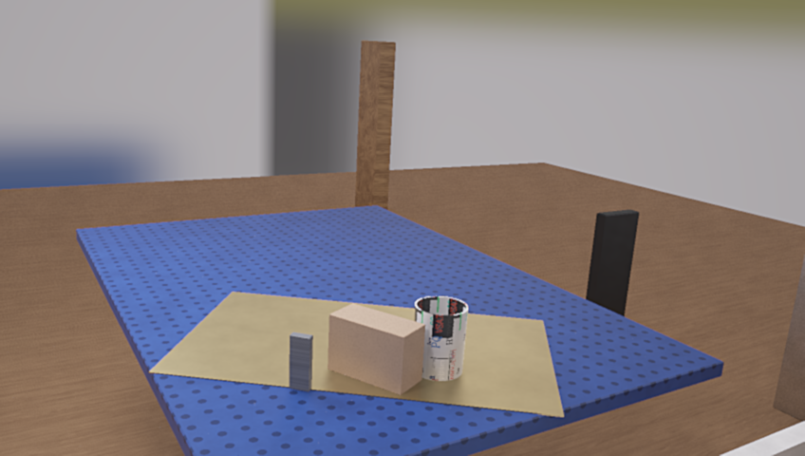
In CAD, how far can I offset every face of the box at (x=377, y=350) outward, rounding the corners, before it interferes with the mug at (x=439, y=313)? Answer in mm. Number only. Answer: 7
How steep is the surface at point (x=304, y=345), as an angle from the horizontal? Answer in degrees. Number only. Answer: 90
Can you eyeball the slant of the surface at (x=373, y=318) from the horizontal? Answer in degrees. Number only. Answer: 0
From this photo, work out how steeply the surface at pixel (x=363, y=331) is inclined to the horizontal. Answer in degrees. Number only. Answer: 89
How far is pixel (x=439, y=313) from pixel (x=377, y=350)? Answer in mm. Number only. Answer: 138
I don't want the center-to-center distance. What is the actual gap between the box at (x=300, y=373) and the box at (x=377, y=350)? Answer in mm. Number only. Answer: 60
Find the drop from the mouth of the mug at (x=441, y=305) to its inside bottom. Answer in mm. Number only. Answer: 99
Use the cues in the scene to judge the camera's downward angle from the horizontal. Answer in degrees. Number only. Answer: 15
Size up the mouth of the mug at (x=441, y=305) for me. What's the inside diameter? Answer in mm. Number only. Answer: 74
